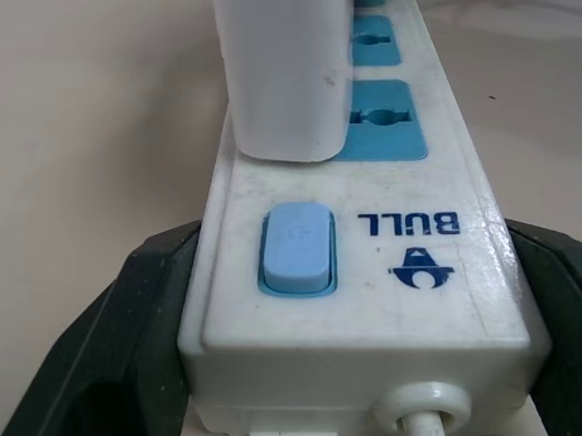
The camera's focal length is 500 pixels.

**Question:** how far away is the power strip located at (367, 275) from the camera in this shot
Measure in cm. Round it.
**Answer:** 8

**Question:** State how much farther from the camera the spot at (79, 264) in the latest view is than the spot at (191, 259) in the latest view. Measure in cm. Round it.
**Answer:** 3

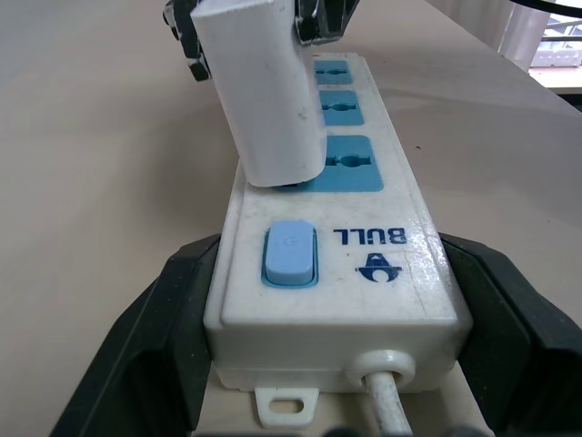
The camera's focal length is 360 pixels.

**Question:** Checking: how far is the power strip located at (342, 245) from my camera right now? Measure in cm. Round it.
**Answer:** 9

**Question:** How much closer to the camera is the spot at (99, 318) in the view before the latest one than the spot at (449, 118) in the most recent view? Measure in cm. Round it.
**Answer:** 13

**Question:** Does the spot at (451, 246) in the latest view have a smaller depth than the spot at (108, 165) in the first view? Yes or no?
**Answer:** yes

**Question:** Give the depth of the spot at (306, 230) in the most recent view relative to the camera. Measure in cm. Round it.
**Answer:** 9

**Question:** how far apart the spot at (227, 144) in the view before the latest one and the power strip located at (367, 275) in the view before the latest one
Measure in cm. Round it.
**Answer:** 5

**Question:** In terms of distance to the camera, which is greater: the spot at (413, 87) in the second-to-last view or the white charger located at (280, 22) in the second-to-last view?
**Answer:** spot at (413, 87) in the second-to-last view

